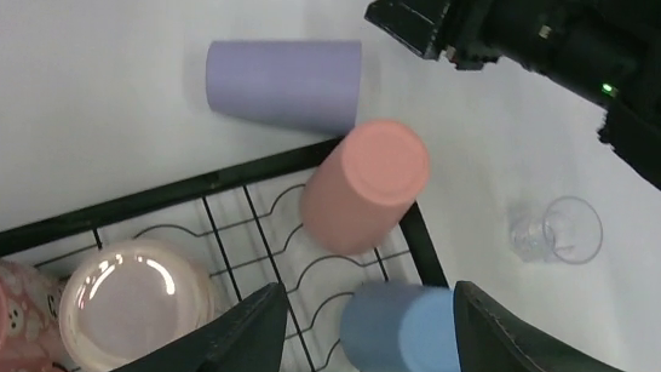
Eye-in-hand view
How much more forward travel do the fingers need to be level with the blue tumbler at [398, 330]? 6.1 cm
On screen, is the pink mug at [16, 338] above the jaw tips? no
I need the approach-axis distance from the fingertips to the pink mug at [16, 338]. 4.4 cm
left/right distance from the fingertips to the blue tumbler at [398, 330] right by 1.9 cm
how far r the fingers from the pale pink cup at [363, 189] 16.0 cm
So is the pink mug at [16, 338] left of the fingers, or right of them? left
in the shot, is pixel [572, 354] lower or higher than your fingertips lower
